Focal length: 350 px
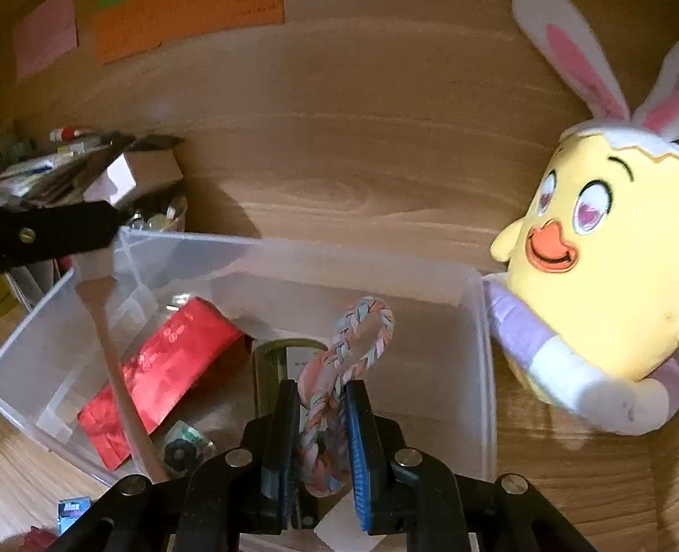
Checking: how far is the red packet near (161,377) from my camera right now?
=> 18.8 centimetres.
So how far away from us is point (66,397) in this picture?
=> 17.3 centimetres.
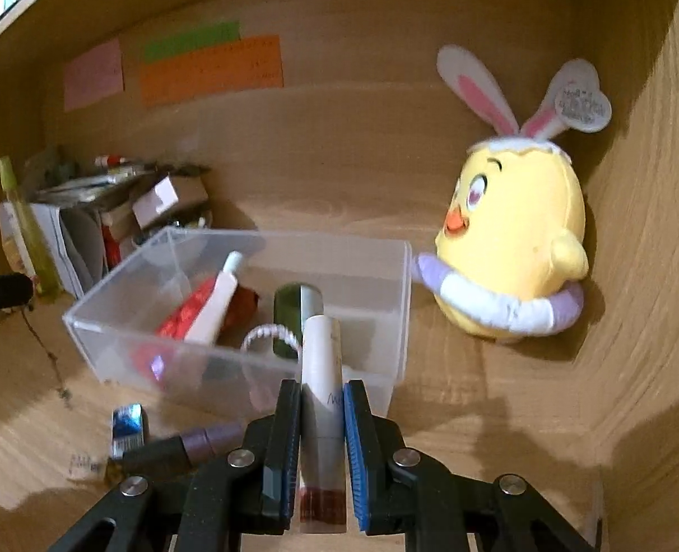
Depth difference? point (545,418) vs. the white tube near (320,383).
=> 10.7 centimetres.
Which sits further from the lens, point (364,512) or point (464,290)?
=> Point (464,290).
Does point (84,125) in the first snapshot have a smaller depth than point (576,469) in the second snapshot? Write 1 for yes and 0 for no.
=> 0
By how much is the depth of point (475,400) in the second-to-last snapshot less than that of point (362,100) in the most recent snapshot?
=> 21.0 centimetres.
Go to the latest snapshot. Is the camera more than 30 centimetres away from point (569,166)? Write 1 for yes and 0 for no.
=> 0
